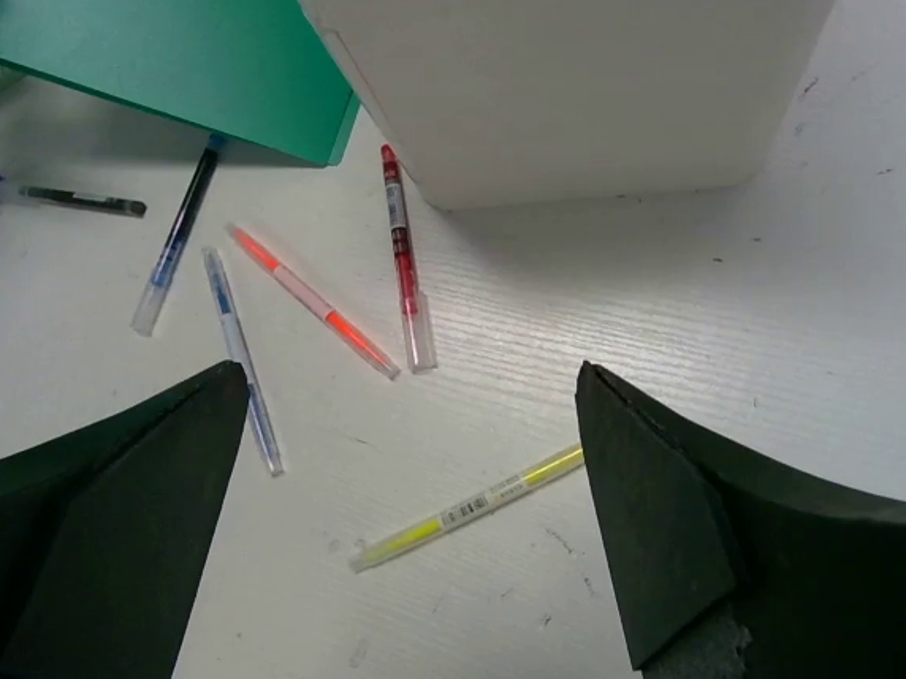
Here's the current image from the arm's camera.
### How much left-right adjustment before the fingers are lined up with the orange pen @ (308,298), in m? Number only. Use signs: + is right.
-0.071

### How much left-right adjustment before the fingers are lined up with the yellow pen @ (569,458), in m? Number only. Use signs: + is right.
0.070

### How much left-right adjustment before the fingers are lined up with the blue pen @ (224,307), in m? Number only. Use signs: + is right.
-0.126

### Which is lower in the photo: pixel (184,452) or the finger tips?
pixel (184,452)

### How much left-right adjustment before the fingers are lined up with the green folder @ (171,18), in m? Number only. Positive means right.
-0.161

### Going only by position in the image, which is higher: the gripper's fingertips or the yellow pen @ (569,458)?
the gripper's fingertips

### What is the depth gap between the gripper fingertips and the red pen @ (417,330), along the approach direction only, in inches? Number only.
5.0

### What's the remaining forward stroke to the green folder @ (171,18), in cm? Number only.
29.9

